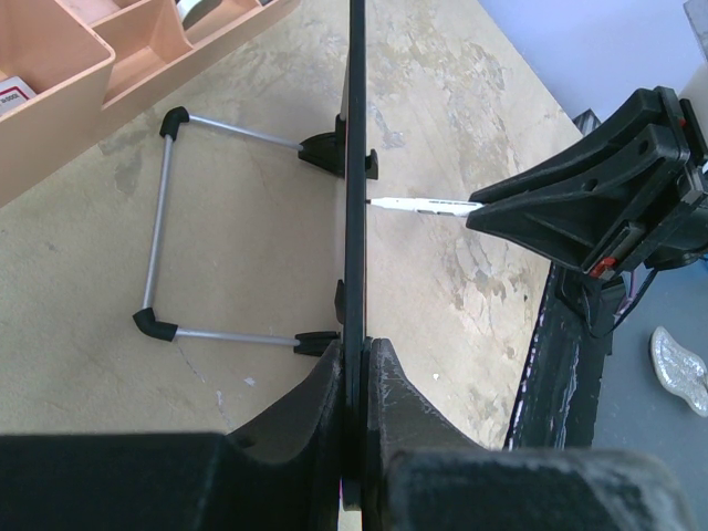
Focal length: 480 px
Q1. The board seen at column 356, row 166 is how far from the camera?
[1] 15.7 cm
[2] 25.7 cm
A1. 1

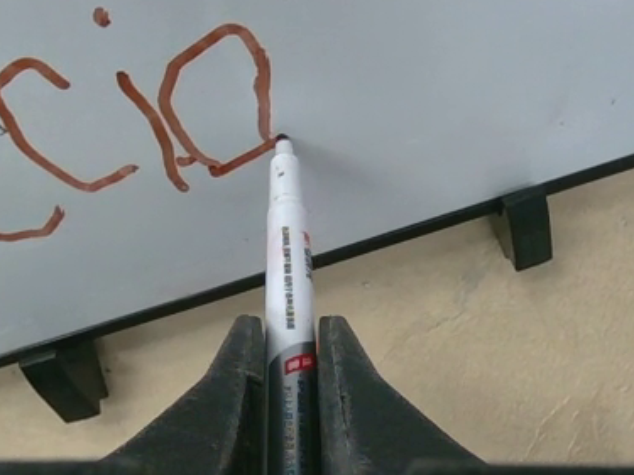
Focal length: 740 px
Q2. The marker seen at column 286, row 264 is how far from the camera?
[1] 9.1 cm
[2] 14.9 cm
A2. 2

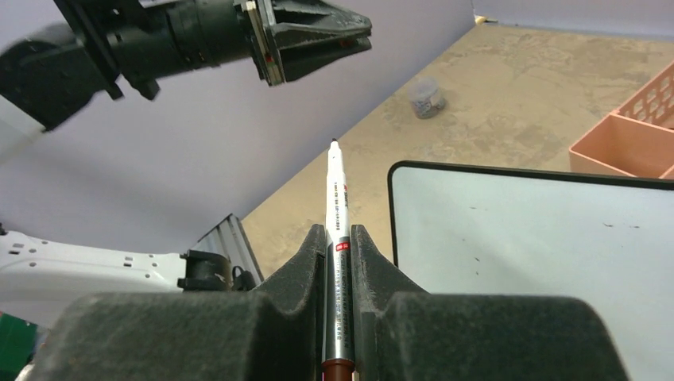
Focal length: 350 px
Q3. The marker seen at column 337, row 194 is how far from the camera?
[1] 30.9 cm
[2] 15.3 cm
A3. 2

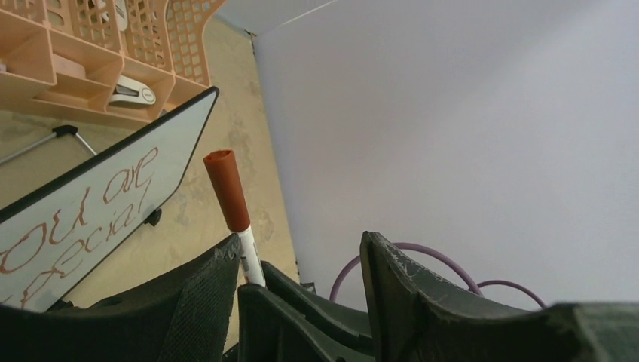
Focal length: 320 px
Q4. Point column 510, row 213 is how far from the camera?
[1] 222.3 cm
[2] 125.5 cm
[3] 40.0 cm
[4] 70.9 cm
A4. 4

